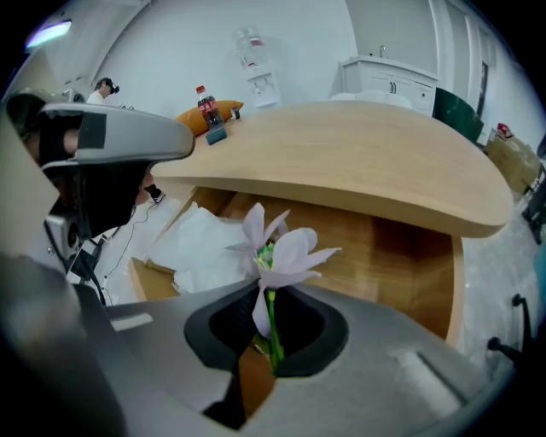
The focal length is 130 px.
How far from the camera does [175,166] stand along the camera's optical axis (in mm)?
213

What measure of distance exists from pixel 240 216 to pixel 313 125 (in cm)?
17.9

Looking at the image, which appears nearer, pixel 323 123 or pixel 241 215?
pixel 323 123

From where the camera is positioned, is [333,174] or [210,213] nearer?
[333,174]

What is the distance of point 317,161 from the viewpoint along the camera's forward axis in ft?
0.278

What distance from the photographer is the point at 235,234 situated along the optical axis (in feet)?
0.446

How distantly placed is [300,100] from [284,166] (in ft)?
5.713

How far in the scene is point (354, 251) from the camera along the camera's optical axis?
130 millimetres

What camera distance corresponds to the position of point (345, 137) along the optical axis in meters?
0.103

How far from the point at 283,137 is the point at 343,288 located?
177 mm

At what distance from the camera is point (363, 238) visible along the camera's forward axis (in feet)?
0.444

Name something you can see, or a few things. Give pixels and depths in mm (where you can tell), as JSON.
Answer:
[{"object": "artificial flower", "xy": [282, 247]}, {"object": "open drawer", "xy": [401, 257]}, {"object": "desk", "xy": [358, 162], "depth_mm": 73}, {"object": "crumpled white paper", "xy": [200, 247], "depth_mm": 125}]

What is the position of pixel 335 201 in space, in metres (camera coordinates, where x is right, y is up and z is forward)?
(0.037, 0.008, 0.069)

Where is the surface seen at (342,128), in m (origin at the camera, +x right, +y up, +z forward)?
(0.085, 0.102, 0.122)

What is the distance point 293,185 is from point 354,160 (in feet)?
0.159

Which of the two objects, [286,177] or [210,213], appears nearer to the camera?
[286,177]

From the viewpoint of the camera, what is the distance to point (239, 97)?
1212 mm

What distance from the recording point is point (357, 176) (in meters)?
0.065
